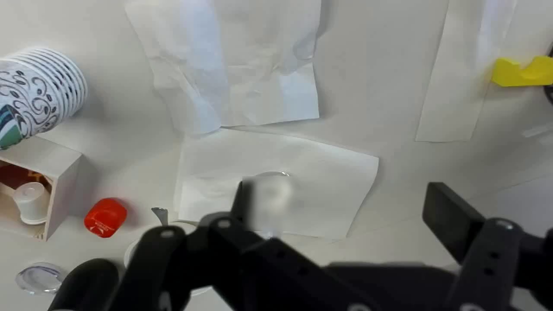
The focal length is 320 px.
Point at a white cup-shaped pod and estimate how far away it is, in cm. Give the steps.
Pixel: (31, 195)
Edge pixels: (31, 182), (31, 224)
Size in pixels = 224 - 182 = 42 px
Physical size ≈ 6.1 cm
Depth = focal length × physical size / size in pixels = 320 × 6.1 / 42 = 46.5 cm
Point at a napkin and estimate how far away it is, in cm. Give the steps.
Pixel: (229, 49)
Edge pixels: (151, 67), (312, 67)
Size in pixels = 312 - 151 = 161 px
Physical size ≈ 20.0 cm
Depth = focal length × physical size / size in pixels = 320 × 20.0 / 161 = 39.8 cm
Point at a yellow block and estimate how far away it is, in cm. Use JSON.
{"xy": [511, 76], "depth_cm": 38.4}
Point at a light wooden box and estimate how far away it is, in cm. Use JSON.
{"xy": [37, 154], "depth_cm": 42.3}
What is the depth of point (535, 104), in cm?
43.5
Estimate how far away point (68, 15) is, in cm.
36.5
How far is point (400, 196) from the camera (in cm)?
51.3
